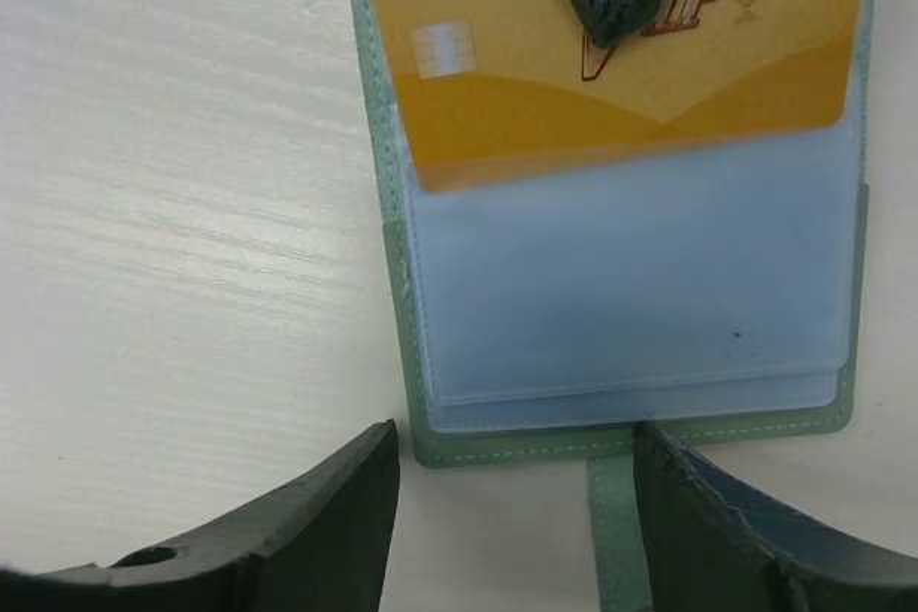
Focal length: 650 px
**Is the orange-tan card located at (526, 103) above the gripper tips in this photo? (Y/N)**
Y

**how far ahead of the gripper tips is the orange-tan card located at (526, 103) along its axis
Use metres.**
0.03 metres

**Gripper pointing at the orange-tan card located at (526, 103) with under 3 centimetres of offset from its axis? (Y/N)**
N

